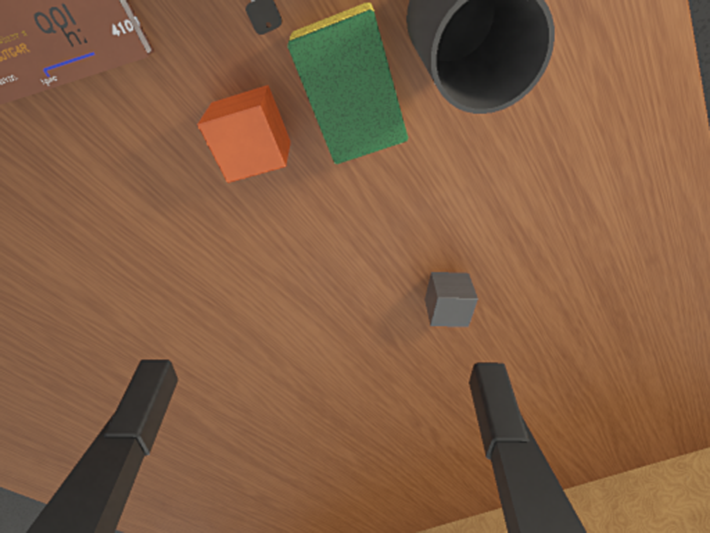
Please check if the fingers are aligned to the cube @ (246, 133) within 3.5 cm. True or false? false
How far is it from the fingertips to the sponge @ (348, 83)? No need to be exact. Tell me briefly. Roughly 27 cm.
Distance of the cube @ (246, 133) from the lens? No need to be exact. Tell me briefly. 34 cm or so.
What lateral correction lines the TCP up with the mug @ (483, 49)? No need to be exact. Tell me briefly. Looks like 11 cm to the right.
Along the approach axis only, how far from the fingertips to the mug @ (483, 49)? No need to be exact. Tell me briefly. Around 29 cm forward.
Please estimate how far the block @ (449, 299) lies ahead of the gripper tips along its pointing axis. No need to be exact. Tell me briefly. 26 cm more.
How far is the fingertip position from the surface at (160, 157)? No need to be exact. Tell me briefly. About 35 cm from the surface at (160, 157).
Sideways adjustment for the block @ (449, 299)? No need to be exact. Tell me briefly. 11 cm to the right or so.
